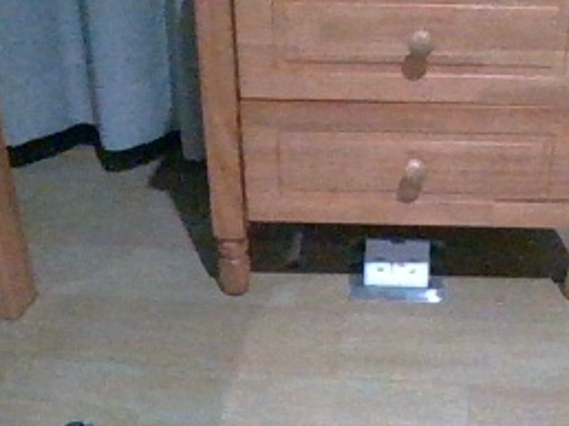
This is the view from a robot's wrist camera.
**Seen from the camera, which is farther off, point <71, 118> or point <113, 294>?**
point <71, 118>

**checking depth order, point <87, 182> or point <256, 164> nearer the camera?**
point <256, 164>

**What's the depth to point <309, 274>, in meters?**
1.116

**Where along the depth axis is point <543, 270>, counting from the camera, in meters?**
1.100

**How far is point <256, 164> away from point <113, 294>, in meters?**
0.250

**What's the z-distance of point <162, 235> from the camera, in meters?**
1.220

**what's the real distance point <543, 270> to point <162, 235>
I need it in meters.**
0.511

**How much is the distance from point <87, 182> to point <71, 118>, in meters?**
0.108

